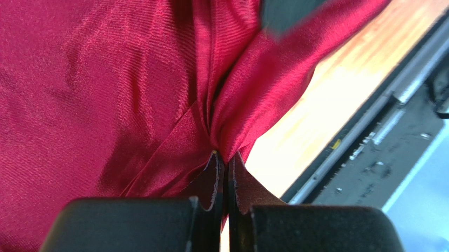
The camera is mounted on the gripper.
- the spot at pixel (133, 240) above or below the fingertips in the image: below
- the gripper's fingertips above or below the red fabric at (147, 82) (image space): below
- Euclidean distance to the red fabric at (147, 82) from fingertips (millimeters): 66
